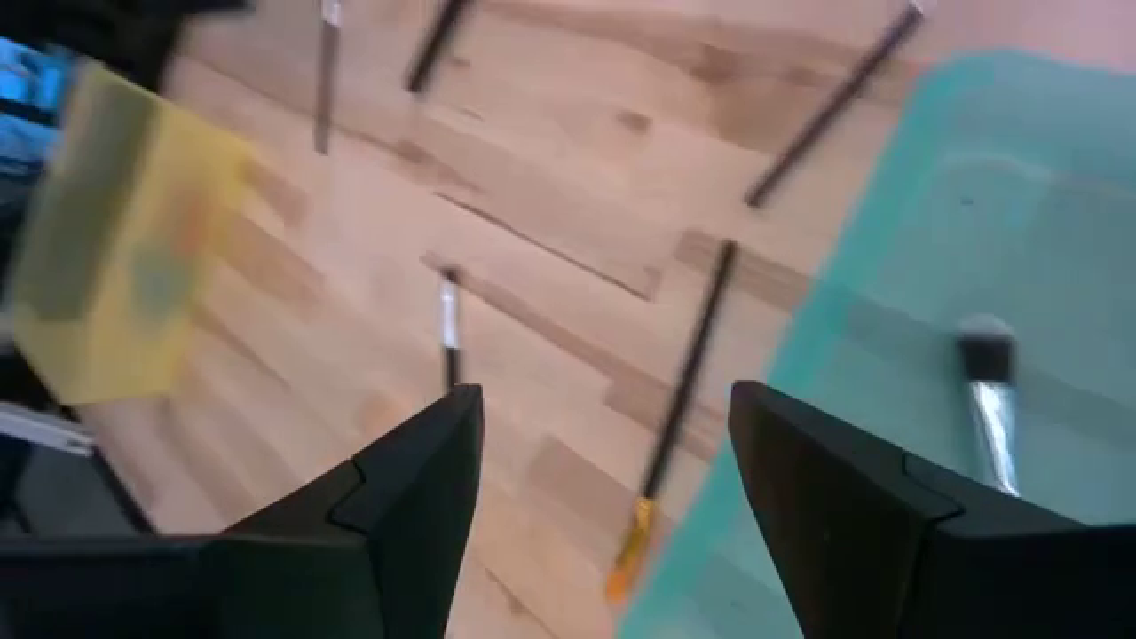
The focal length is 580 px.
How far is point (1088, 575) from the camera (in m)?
0.04
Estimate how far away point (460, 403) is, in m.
0.10
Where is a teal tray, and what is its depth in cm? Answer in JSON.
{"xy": [991, 228], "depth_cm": 22.8}
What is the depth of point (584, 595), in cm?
29.5
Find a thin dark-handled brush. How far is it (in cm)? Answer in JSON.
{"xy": [632, 552], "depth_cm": 28.3}
